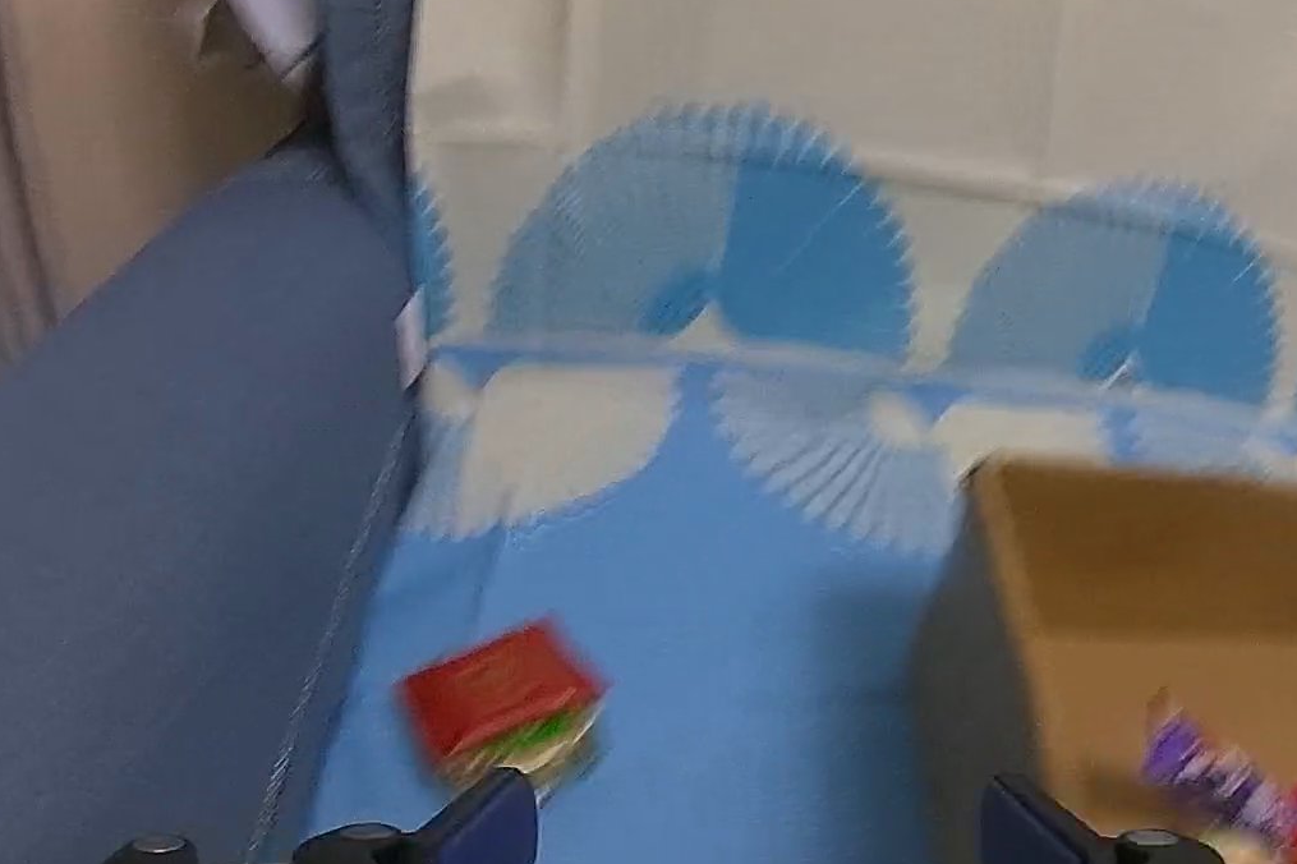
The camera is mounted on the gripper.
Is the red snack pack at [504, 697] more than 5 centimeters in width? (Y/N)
Y

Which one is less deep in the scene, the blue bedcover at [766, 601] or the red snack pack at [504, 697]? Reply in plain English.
When the blue bedcover at [766, 601] and the red snack pack at [504, 697] are compared by distance to the camera, the closer is the red snack pack.

